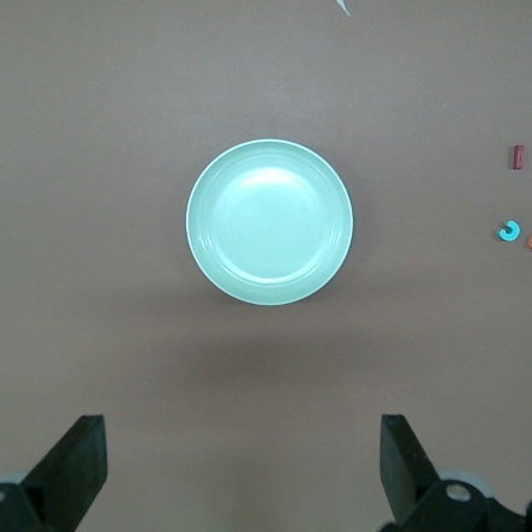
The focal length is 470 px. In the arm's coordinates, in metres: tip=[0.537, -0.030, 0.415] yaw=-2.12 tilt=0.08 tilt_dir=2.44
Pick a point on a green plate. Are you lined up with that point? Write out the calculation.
Green plate: at (268, 222)
Where the gripper would land: (269, 242)
Offset right in the image ≈ -0.001 m
Offset up in the image ≈ 0.024 m
Image right, in the arm's axes = (cos(yaw), sin(yaw)) = (cos(-2.12), sin(-2.12)) = (-0.522, -0.853)
Image up, in the arm's axes = (-sin(yaw), cos(yaw)) = (0.853, -0.522)
Move = offset right × image right + offset up × image up = -0.001 × (-0.522, -0.853) + 0.024 × (0.853, -0.522) = (0.021, -0.012) m
Goal = tip + move = (0.537, -0.030) + (0.021, -0.012) = (0.558, -0.042) m
Distance to move = √(0.021² + (-0.012)²) = 0.024 m
Lined up (within 0.02 m)? 0.024 ≥ 0.02, so no
